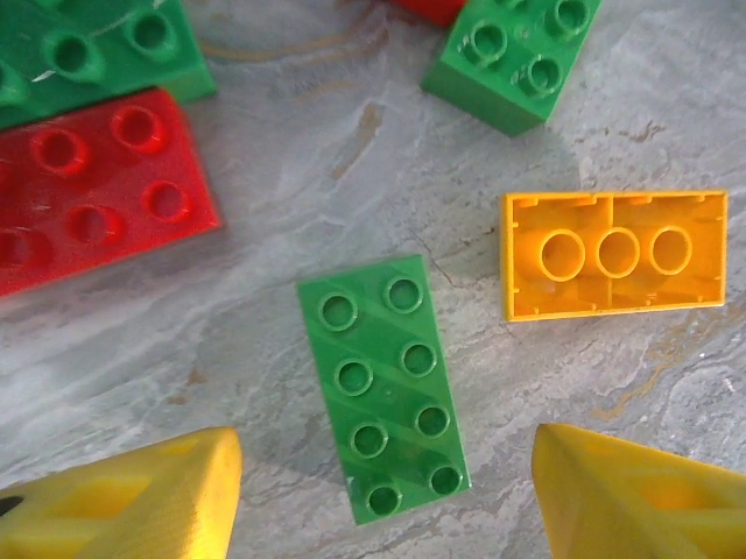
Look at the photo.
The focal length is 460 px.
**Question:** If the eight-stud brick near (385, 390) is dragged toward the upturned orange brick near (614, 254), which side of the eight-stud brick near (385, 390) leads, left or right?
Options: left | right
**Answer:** right

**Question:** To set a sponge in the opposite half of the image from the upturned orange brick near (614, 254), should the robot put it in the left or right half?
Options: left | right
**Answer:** left

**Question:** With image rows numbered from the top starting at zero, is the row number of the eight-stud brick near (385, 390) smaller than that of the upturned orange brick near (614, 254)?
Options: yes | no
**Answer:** no

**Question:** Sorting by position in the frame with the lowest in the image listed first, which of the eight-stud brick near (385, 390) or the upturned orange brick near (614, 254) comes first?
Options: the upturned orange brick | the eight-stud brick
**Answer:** the eight-stud brick

